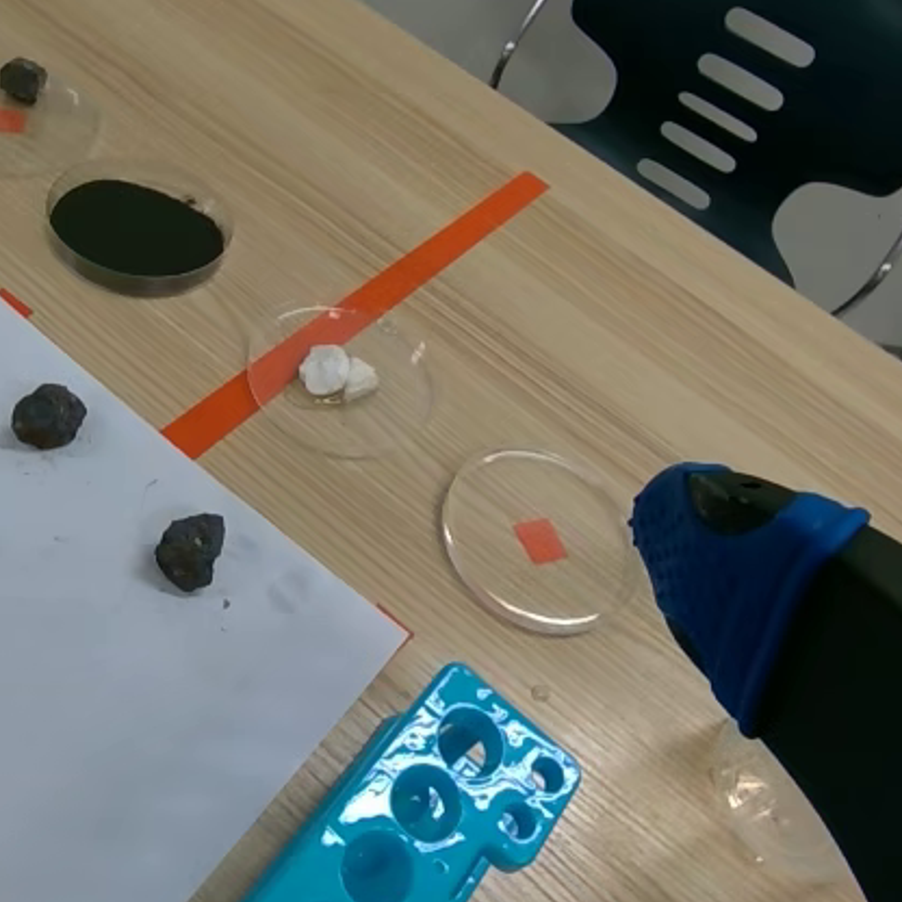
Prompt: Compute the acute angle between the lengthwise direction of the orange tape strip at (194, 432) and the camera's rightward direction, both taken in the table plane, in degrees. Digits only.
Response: 55

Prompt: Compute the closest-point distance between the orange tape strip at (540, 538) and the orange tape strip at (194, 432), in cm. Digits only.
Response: 12.1

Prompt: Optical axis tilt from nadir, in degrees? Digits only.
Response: 42

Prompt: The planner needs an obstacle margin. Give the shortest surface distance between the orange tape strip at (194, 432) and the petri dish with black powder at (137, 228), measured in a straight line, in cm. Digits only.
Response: 4.7

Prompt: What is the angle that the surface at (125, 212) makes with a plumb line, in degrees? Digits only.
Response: 87

